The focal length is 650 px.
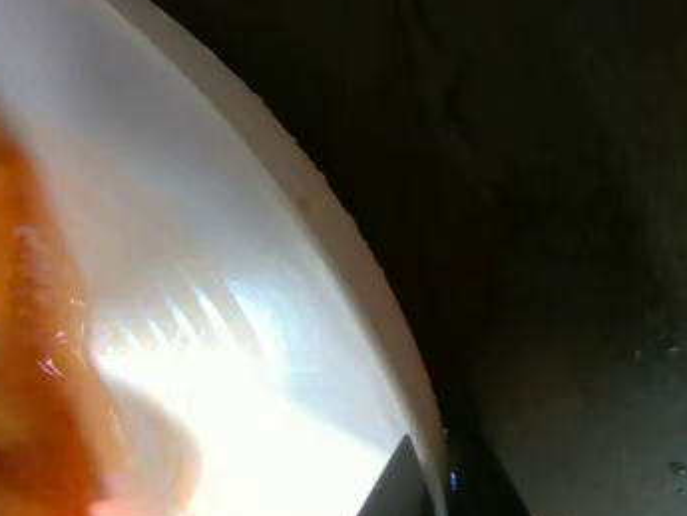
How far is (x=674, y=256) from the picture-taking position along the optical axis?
75mm

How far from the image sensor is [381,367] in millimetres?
101

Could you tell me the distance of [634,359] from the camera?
0.083 meters

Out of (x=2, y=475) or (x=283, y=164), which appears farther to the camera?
(x=2, y=475)

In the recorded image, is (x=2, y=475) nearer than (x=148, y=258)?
No

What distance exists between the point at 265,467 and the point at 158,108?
66 millimetres

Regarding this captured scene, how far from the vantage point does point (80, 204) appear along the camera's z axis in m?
0.117

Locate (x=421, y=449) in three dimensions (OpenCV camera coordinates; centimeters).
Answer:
(1.1, 2.5, 8.6)

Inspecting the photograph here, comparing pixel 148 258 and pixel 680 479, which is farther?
pixel 148 258

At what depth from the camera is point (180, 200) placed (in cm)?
10.6

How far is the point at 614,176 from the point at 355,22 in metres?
0.038

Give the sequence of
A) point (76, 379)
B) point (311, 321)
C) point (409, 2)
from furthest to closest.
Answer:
point (76, 379), point (311, 321), point (409, 2)

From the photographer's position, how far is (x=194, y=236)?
10.6cm

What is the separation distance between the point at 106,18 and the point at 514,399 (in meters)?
0.082

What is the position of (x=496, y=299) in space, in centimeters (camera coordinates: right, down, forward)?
(2.2, 0.6, 8.9)

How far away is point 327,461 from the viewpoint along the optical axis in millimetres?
114

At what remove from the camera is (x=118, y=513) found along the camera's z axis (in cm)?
14.4

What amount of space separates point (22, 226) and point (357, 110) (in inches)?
2.72

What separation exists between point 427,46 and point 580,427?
0.190ft

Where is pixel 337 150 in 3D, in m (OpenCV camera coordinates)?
(-0.001, -0.015, 0.092)

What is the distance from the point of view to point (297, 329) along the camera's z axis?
0.343 ft

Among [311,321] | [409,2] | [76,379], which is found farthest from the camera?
[76,379]
